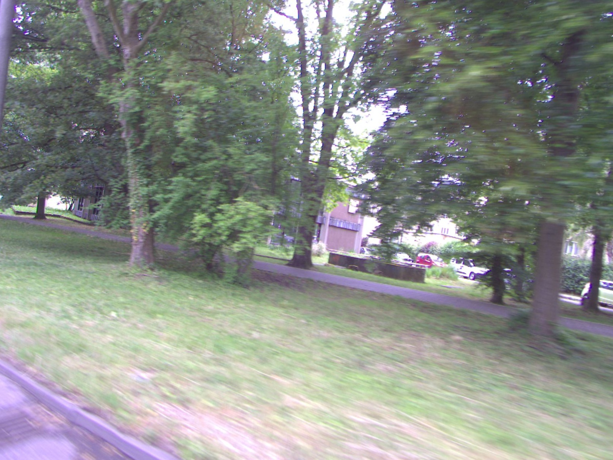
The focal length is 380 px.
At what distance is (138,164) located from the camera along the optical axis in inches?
368

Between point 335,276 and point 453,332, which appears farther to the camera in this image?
point 335,276

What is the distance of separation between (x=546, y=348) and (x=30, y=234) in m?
19.1

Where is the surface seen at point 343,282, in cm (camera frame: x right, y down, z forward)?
(127, 174, 1293)

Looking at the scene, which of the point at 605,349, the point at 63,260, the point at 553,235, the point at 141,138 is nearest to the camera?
the point at 553,235

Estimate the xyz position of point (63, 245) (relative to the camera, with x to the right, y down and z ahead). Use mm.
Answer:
(-9360, 582, 14362)

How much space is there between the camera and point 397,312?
914cm

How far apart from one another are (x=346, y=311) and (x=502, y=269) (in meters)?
8.44

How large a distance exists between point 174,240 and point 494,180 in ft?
27.1

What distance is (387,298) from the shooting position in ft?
35.7

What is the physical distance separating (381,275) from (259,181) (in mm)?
12554

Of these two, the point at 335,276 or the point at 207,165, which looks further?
the point at 335,276

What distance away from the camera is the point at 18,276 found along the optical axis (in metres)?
6.92

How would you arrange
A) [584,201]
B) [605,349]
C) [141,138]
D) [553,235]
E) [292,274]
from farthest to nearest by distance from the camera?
[292,274], [141,138], [605,349], [553,235], [584,201]

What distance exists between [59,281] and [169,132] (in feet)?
13.7

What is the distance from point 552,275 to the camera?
23.0ft

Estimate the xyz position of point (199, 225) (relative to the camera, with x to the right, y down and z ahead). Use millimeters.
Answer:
(-2226, -96, 7809)

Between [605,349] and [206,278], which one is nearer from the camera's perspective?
[605,349]

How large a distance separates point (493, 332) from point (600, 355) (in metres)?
1.69

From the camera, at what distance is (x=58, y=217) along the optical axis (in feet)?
120

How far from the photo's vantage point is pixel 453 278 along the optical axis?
79.6 feet

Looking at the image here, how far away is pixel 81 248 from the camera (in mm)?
14408

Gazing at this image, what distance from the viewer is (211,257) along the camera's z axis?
10236mm
